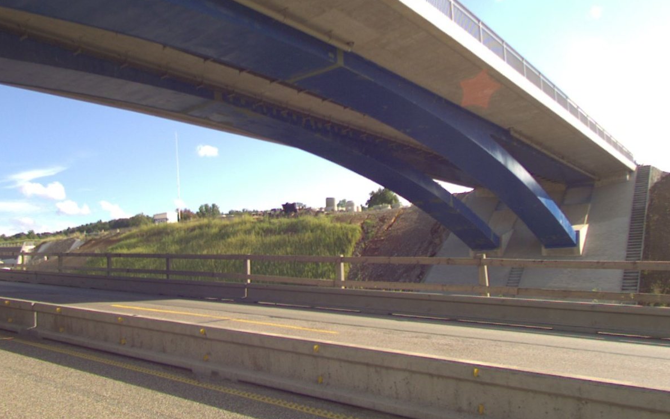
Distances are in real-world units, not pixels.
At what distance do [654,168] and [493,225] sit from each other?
1240 centimetres

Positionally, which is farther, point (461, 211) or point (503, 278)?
point (503, 278)

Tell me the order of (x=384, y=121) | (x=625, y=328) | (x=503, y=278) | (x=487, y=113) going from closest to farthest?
(x=625, y=328) → (x=384, y=121) → (x=487, y=113) → (x=503, y=278)

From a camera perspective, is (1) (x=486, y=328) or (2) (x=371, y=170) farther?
(2) (x=371, y=170)

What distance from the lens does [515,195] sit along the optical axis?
33.3 m

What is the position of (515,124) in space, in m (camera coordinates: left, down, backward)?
(-8.57, -3.95, -28.64)

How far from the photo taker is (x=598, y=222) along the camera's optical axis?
141 ft

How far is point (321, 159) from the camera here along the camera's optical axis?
2835cm

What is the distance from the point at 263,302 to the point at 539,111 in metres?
17.7

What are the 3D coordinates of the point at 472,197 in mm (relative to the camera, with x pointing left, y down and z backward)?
(-12188, -1000, -53086)

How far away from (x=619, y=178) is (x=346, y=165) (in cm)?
2751

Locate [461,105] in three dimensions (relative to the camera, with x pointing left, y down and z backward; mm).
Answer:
(-5087, -4124, -24128)

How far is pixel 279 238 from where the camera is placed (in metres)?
58.6

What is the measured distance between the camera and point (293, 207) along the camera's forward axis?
6595 centimetres

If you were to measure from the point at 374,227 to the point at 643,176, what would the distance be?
70.9ft

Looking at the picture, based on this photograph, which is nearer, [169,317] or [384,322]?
[169,317]

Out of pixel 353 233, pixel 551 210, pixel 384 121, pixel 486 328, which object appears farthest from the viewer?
pixel 353 233

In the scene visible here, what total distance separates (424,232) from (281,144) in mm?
23795

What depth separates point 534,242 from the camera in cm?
4355

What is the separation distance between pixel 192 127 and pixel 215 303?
11824 mm

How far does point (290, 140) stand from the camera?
82.2ft

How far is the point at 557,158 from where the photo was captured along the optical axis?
120 feet

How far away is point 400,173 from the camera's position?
3096 cm
